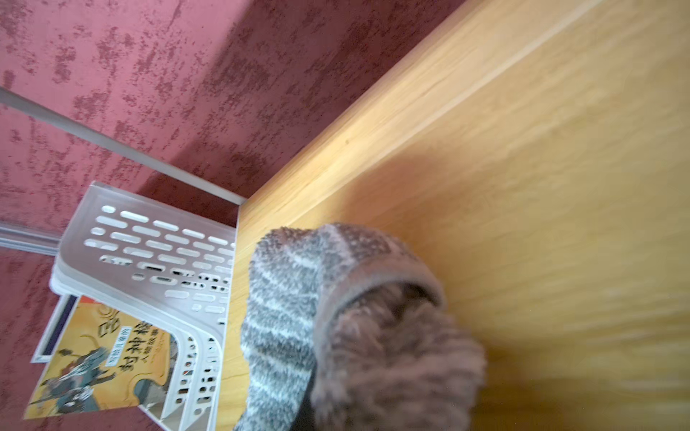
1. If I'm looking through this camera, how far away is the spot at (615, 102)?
about 0.076m
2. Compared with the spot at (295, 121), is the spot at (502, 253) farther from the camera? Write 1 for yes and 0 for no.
0
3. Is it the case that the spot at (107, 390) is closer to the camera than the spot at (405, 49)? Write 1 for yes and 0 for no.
0
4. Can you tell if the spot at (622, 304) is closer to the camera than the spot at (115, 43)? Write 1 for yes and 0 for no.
1
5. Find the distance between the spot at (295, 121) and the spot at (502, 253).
about 0.344m
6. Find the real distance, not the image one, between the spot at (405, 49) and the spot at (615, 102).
about 0.282m
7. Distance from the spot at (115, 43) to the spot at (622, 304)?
about 0.424m
